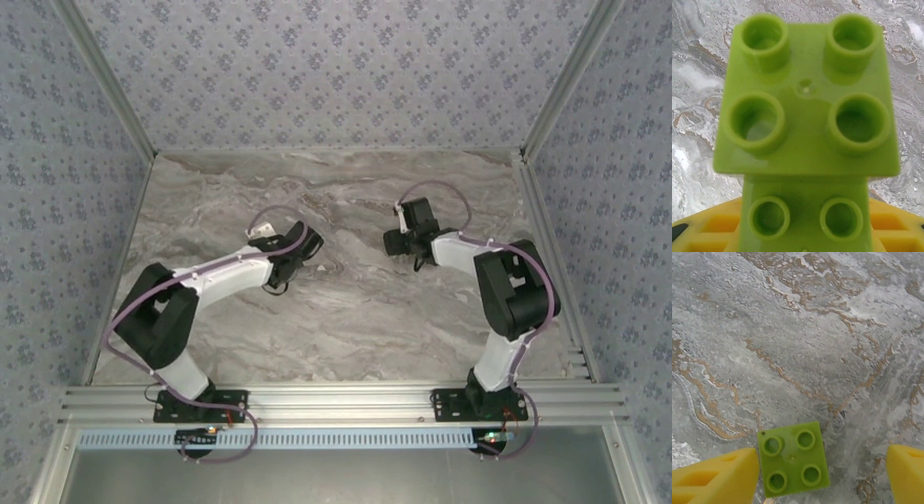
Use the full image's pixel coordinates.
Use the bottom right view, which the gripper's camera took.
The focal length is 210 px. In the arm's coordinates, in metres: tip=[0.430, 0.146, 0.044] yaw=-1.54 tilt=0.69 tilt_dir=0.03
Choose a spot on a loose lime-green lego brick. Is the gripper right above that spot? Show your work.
Loose lime-green lego brick: pixel (792, 458)
Going straight down, the gripper lands at: (821, 454)
Error right in the picture ≈ -0.014 m
Error up in the picture ≈ -0.002 m
Picture right, in the arm's axes = (cos(yaw), sin(yaw)) = (cos(-1.54), sin(-1.54)) = (0.031, -1.000)
Picture up, in the arm's axes = (-sin(yaw), cos(yaw)) = (1.000, 0.031)
Move = error right × picture right + error up × picture up = -0.014 × (0.031, -1.000) + (-0.002) × (1.000, 0.031) = (-0.002, 0.014) m
New position = tip + move = (0.430, 0.146) + (-0.002, 0.014) = (0.428, 0.160) m
Distance to move = √((-0.002)² + 0.014²) = 0.014 m
Lined up (within 0.02 m)? 0.014 < 0.02, so yes
